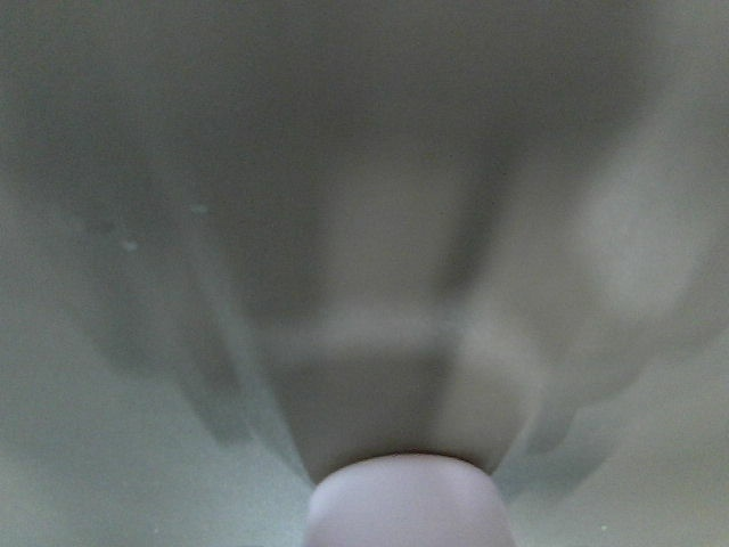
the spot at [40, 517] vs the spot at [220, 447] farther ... The spot at [40, 517].
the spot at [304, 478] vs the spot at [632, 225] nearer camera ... The spot at [632, 225].
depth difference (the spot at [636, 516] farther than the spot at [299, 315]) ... 99 millimetres.
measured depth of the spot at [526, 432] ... 142 millimetres.
